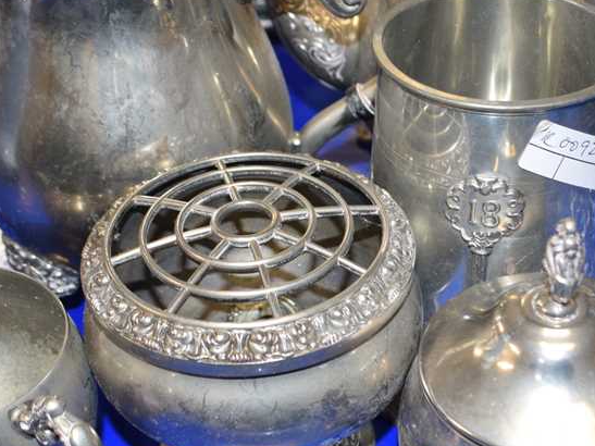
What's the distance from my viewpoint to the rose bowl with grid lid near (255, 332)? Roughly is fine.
I'd say 528 millimetres.
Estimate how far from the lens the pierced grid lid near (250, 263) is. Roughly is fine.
Looks like 553 millimetres.
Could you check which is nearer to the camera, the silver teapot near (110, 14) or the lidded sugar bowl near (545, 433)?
The lidded sugar bowl is closest.
